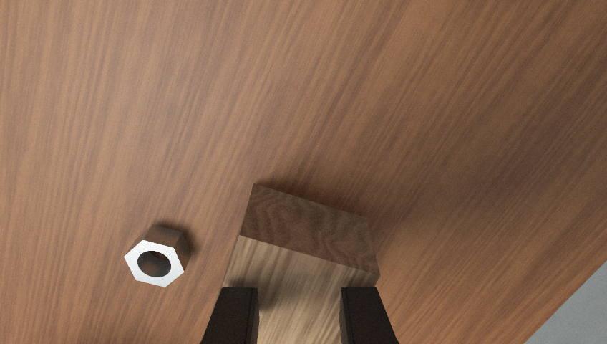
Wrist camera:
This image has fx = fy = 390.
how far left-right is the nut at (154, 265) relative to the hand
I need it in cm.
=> left: 5.6
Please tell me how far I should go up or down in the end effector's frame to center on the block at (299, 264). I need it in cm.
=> up: 1.3
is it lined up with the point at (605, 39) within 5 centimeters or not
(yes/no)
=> No
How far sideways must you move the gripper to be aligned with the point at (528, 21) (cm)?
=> right: 6.8
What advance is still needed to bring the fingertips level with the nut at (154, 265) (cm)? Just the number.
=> 3.1
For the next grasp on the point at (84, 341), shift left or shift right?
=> left
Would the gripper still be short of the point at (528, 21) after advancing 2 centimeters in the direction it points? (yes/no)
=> Yes
